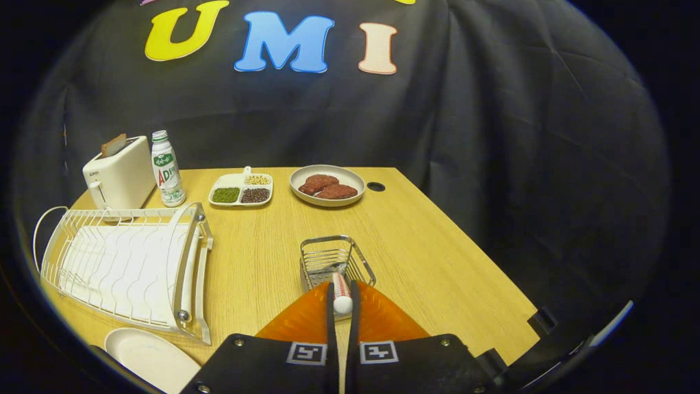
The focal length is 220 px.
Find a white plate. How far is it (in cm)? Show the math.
Position in the image: (348, 178)
Edge pixels: (290, 185), (364, 185)
Apparent span = 364 - 290 = 74 px
Actual span ~ 18.6 cm
Distance = focal length * actual span / apparent span = 220 * 18.6 / 74 = 55.3 cm
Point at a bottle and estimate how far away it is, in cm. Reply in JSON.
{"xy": [165, 166], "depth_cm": 35.5}
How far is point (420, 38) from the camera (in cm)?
74.7
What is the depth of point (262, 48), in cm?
59.3
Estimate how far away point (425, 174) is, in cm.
107.8
